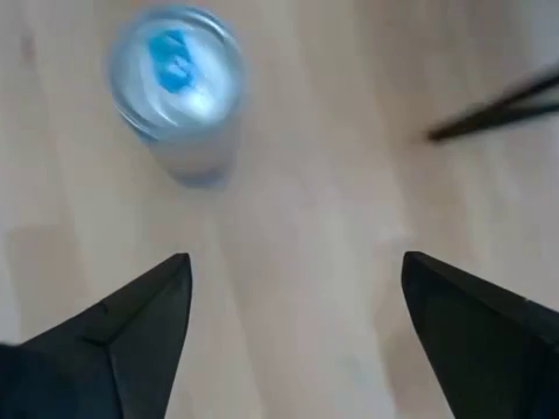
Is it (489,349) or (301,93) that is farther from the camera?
(301,93)

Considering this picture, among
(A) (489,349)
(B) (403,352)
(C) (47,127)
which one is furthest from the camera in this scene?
(B) (403,352)

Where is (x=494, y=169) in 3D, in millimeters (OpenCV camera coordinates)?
(164, -31, 298)

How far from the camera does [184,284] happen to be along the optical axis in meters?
0.093

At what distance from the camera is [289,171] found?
0.273 meters

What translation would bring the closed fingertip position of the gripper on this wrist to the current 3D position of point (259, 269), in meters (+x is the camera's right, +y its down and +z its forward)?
(-0.019, 0.023, 0.155)

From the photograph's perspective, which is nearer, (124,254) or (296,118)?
(124,254)

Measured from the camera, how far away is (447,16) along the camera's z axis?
0.301m

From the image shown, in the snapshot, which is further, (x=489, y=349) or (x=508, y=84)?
(x=508, y=84)

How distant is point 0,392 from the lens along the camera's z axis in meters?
0.037

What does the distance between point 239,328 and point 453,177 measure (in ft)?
0.635

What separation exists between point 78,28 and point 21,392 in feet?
0.930

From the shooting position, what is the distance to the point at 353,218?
278 millimetres

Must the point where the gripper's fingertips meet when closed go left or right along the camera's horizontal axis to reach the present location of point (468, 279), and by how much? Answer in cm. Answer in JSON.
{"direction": "right", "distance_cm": 3.7}

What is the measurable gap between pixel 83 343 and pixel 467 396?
0.076 m

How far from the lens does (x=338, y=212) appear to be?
0.907 feet

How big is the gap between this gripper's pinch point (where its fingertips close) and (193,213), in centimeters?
16.4

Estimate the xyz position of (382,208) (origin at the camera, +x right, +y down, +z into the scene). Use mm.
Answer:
(75, 0, 282)

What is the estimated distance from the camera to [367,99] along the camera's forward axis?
0.286 meters

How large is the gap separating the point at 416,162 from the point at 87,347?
27.2 centimetres

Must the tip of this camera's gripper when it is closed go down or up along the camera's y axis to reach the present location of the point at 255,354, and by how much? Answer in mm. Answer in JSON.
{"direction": "down", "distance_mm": 81}

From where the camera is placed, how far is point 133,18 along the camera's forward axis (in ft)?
0.859

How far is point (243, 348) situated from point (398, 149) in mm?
182

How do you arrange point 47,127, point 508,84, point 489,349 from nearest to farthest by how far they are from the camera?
point 489,349 → point 47,127 → point 508,84

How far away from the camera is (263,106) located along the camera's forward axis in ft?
0.896

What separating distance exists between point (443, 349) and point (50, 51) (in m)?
0.291

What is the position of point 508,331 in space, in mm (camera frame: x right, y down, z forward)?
(40, 22, 69)
